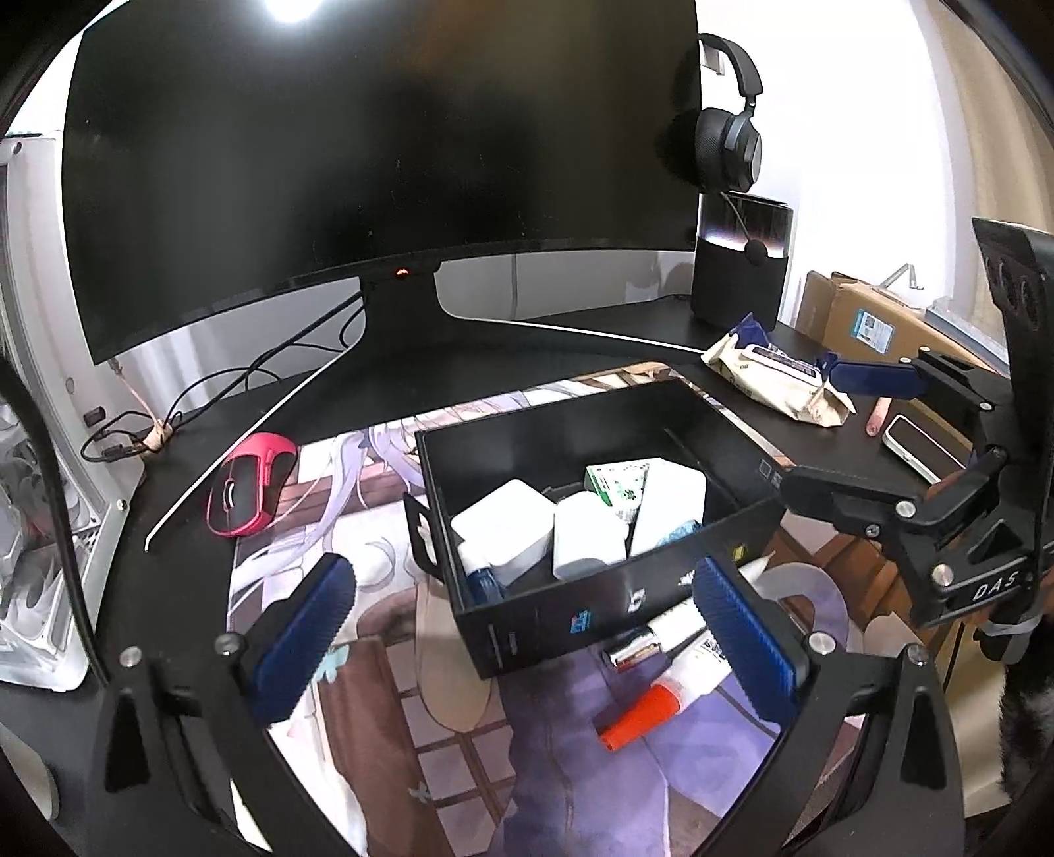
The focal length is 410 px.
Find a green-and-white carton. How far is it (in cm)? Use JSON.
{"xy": [616, 492], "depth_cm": 24.3}
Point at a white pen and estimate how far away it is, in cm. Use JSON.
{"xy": [686, 620], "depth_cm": 17.7}
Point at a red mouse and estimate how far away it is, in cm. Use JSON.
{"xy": [251, 485], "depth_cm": 24.5}
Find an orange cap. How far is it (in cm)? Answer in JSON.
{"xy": [649, 712], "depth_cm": 13.9}
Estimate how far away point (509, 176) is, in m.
0.275
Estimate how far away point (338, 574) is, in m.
0.097
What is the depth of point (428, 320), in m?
0.468
